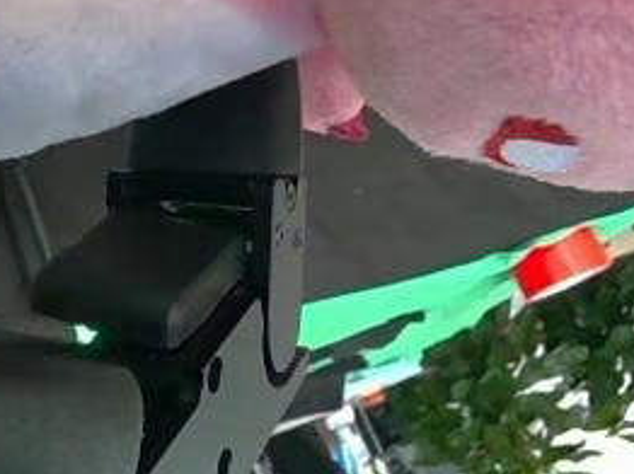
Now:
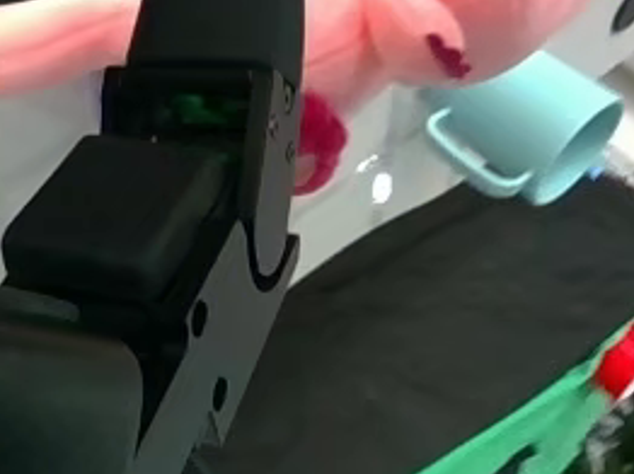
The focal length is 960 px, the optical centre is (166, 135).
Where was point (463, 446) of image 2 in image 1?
[335, 301]
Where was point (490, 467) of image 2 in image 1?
[364, 323]
